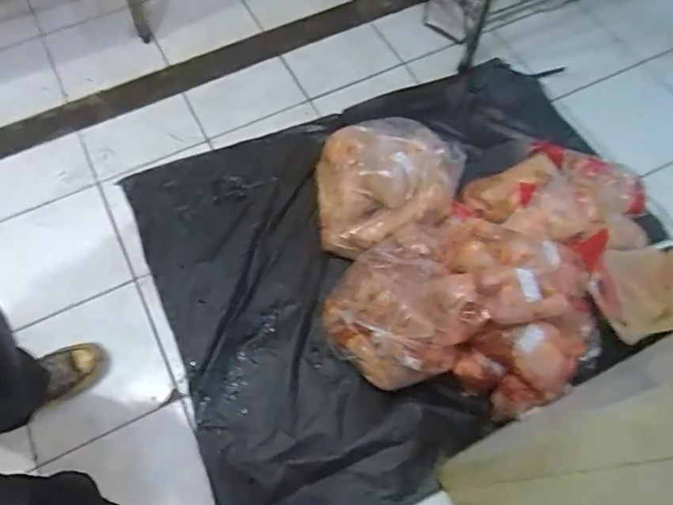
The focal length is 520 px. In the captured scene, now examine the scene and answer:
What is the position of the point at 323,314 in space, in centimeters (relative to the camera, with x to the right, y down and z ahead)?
(-2.9, 12.7, 106.6)

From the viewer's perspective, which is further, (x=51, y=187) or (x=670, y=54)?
(x=670, y=54)

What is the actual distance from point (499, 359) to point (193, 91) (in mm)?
995

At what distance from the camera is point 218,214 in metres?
1.21

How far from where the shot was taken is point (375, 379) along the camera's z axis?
1021 millimetres

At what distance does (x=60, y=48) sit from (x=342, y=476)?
1309 mm

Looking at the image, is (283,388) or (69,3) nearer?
(283,388)

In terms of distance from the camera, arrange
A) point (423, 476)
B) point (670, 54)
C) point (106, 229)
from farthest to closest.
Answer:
point (670, 54) > point (106, 229) > point (423, 476)

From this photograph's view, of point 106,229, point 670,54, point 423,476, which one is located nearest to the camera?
point 423,476

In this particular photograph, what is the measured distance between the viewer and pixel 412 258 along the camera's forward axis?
1.04 meters

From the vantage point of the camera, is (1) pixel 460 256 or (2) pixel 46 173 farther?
(2) pixel 46 173

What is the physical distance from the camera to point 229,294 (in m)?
1.13

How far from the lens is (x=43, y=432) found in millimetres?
966

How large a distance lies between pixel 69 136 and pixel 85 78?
0.631 feet

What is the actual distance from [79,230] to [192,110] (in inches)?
16.79

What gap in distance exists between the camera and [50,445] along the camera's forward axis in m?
0.96

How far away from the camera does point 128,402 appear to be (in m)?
1.01

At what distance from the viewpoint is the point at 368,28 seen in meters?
1.44

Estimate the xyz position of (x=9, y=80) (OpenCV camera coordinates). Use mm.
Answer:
(-870, -460, 1323)

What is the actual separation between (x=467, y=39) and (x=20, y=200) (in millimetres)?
1194

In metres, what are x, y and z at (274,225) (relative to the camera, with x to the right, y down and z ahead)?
(-0.141, -0.062, 1.179)

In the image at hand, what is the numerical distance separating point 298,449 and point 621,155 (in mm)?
1071

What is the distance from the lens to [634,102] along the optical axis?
1370 mm
